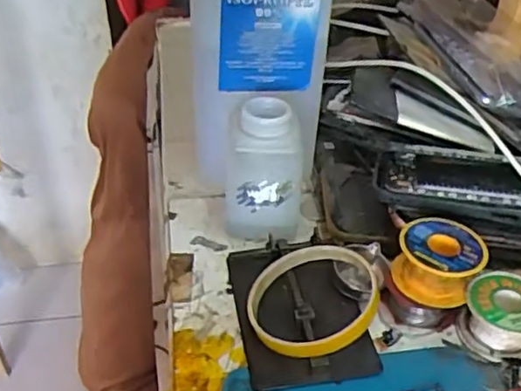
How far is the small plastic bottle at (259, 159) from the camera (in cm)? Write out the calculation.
Opposite edges: (266, 96), (261, 239)
Real size ≈ 10.1 cm
Size in the image = √((266 - 261)² + (239 - 96)²) = 143 px
Focal length ≈ 630 px
Depth = focal length · real size / size in the image = 630 · 10.1 / 143 = 44.5 cm
